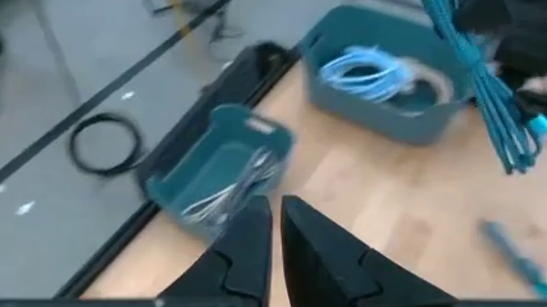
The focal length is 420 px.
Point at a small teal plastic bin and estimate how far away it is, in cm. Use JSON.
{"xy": [352, 24], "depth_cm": 78.3}
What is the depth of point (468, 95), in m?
0.64
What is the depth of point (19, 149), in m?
1.85
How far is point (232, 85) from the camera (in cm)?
107.7
